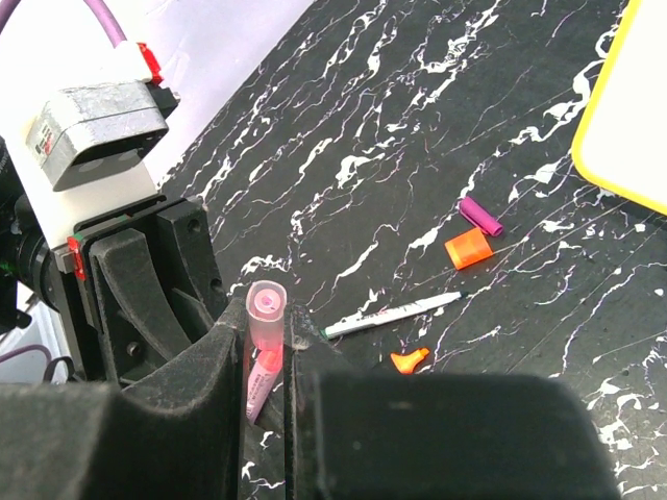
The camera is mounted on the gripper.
The camera is separated from the orange cap at [470, 249] by 38cm.
The purple cap at [482, 218] and the translucent pink cap at [265, 310] are 29cm apart.
In the real scene, the white slim pen at [396, 314] and the orange cap at [470, 249] are separated by 8cm, point to point.
The distance from the camera to the purple cap at [482, 218] is 39cm.
The camera is separated from the translucent pink cap at [265, 310] by 14cm.
distance from the spot at [6, 341] to the spot at [154, 21] is roughly 53cm
Taking depth into account, the spot at [212, 85] and the spot at [55, 244] are 53cm apart.
